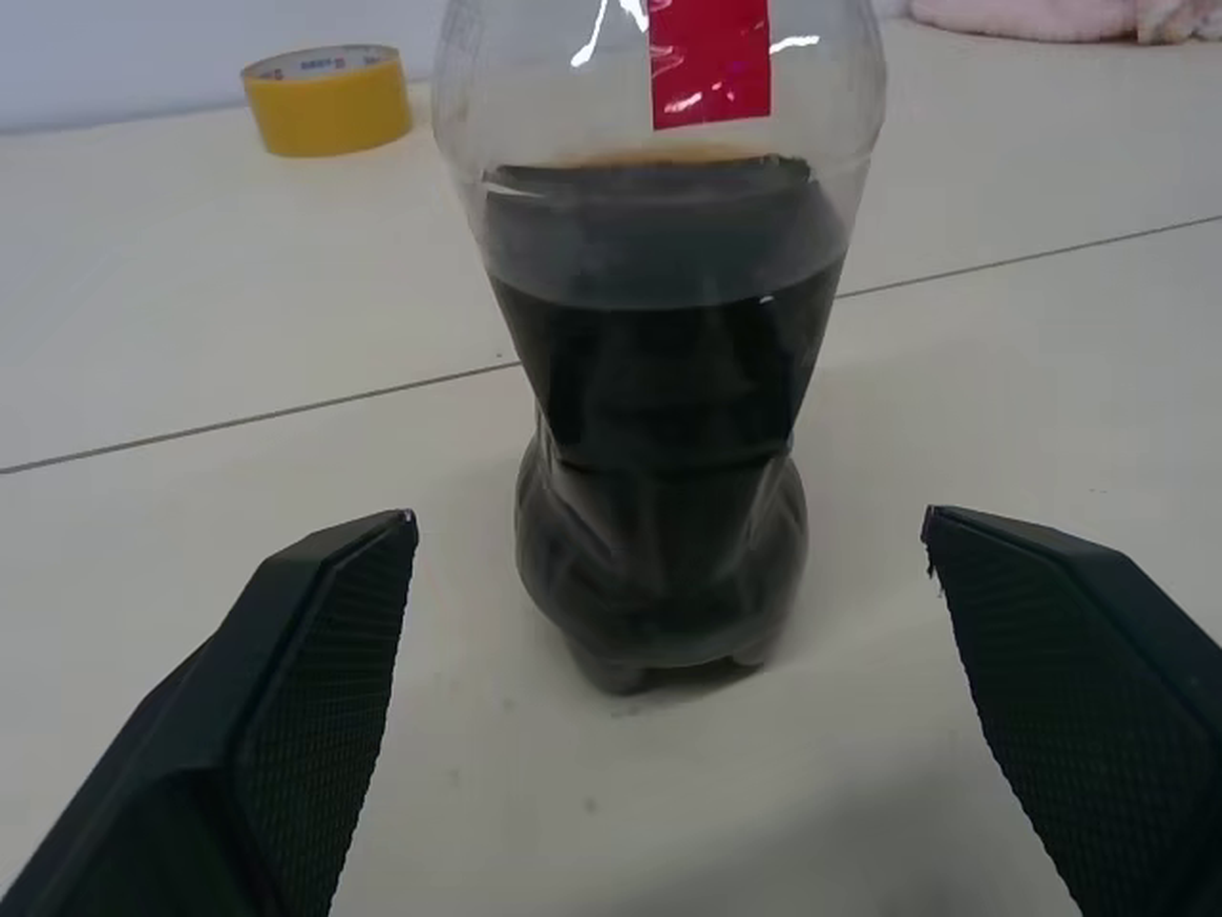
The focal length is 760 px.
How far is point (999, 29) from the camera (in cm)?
57.4
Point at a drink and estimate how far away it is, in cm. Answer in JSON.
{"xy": [663, 287], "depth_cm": 9.2}
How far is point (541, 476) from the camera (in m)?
0.136
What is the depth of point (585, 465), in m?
0.114
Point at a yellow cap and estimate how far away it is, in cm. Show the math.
Position in the image: (319, 100)
Endpoints: (254, 113), (405, 88)
Apparent span = √((405 - 254)² + (113 - 88)²) = 153 px
Real span ≈ 8.7 cm
Distance from the camera = focal length · real span / apparent span = 760 · 8.7 / 153 = 43.2 cm
